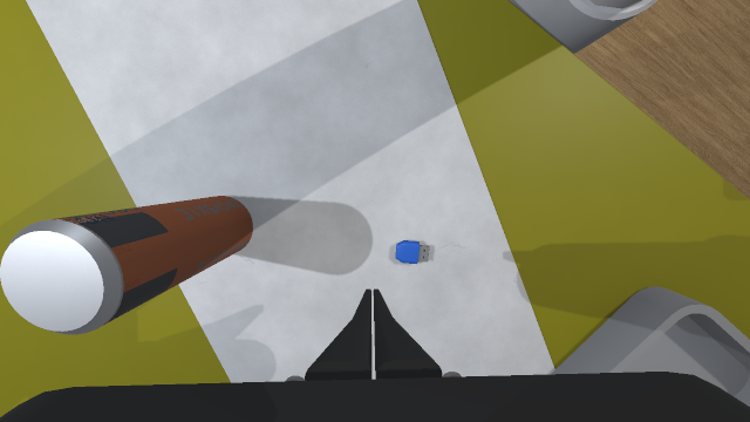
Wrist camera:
(1) Distance, please: fingertips to the can. (Unit: inches)
Solution: 4.5 in
(2) I need the approach-axis distance from the fingertips to the plug. (Unit: inches)
Solution: 4.1 in
(3) Give the horizontal offset in the image from the fingertips to the plug. (Unit: inches)
Solution: right: 1.4 in
(4) How much farther forward along the tool axis is point 598,299 than the fingertips? (Unit: inches)
Solution: 4.2 in
(5) How far ahead of the fingertips is point 742,342, measured along the gripper's pointing direction? (Unit: inches)
Solution: 2.6 in
(6) Relative to the gripper, is point 598,299 on the left? Reply YES or NO.
Solution: NO
(7) How far in front of the tool tip does point 495,107 sit along the gripper's axis, ignoring sideways offset? (Unit: inches)
Solution: 4.5 in
(8) Relative to my gripper, is point 742,342 on the left or the right?
Solution: right
